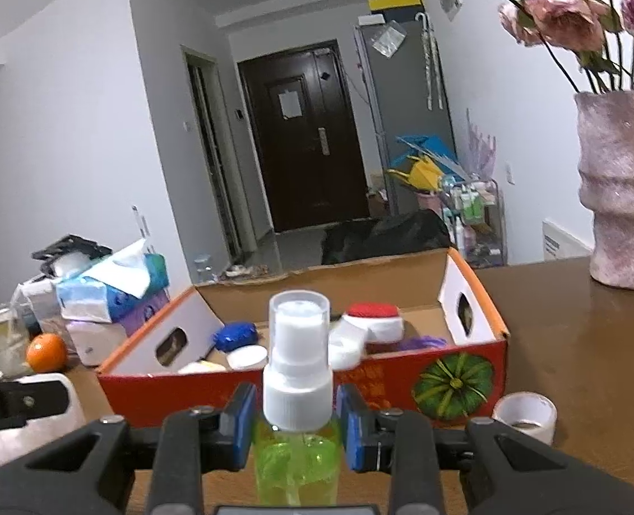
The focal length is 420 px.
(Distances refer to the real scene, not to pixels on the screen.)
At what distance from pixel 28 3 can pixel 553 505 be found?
368.2 centimetres

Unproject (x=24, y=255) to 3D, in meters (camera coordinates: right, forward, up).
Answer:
(-2.470, 2.915, 0.069)

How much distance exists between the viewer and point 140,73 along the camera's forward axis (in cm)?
244.7

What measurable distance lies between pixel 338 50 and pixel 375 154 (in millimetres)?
1255

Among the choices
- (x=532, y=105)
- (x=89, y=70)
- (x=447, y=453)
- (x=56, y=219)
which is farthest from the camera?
(x=56, y=219)

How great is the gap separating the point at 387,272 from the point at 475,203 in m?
1.49

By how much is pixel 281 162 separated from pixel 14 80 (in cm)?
299.1

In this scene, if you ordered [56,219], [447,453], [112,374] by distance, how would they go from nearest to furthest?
1. [447,453]
2. [112,374]
3. [56,219]

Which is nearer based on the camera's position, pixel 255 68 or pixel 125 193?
pixel 125 193

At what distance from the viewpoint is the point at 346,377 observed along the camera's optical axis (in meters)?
0.27

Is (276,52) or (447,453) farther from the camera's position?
(276,52)

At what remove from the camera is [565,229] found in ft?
3.82

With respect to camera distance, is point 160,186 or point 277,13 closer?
point 160,186

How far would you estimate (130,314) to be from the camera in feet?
1.61

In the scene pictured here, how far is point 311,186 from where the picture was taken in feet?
15.53

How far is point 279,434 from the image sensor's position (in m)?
0.11

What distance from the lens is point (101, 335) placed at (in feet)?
1.55

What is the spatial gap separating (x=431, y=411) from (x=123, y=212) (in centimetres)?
287.0

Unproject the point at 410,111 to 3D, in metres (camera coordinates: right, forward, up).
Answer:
(0.658, 2.780, 1.035)

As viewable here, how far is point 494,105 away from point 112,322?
70.67 inches

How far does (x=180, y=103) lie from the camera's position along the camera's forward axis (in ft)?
9.98

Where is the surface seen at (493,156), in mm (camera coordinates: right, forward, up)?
(859, 1871, 503)

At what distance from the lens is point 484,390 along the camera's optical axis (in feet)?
0.86
